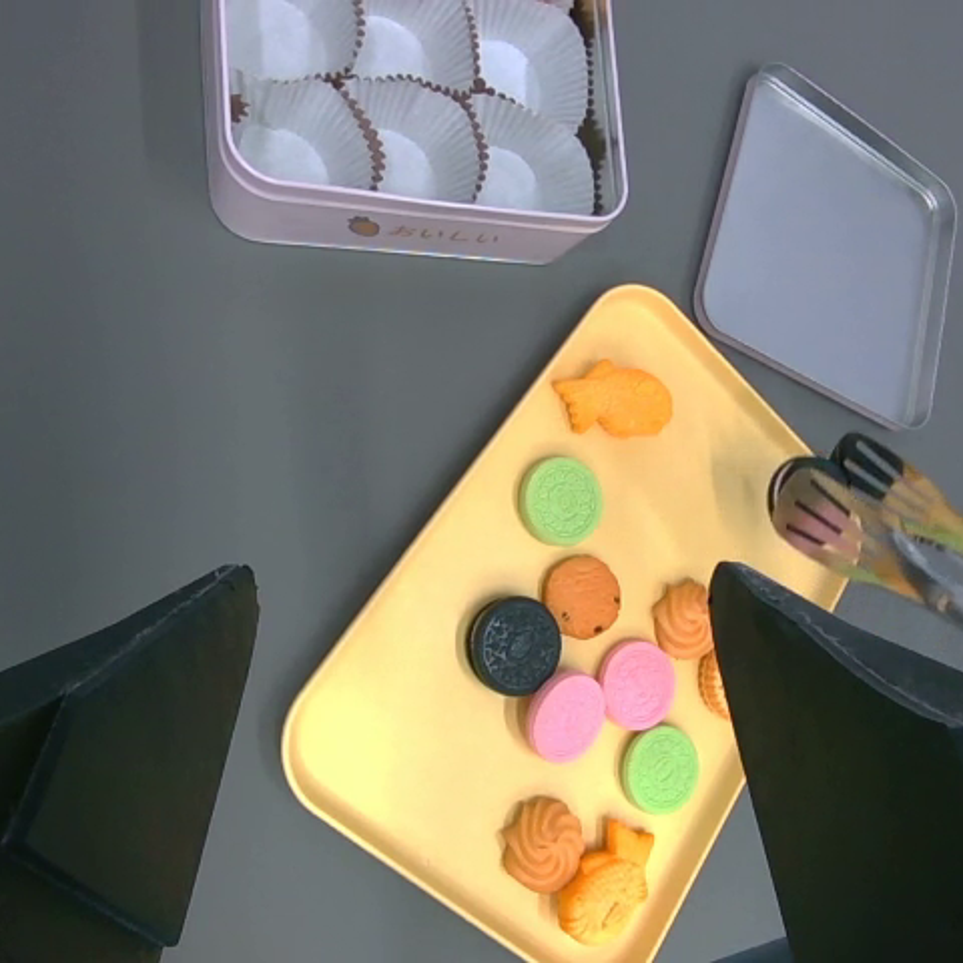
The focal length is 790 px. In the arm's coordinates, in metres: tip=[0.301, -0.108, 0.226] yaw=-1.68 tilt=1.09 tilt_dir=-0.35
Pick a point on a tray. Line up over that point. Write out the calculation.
Tray: pixel (406, 683)
Going straight down, the gripper lands at: (287, 601)
Error right in the image ≈ 0.054 m
Error up in the image ≈ -0.035 m
Image right, in the arm's axes = (cos(yaw), sin(yaw)) = (cos(-1.68), sin(-1.68)) = (-0.109, -0.994)
Image up, in the arm's axes = (-sin(yaw), cos(yaw)) = (0.994, -0.109)
Move = error right × image right + error up × image up = 0.054 × (-0.109, -0.994) + (-0.035) × (0.994, -0.109) = (-0.041, -0.050) m
Goal = tip + move = (0.301, -0.108) + (-0.041, -0.050) = (0.260, -0.158) m
Length of the move = √((-0.041)² + (-0.050)²) = 0.065 m
Lined up to begin with (within 0.02 m)? 0.065 ≥ 0.02, so no
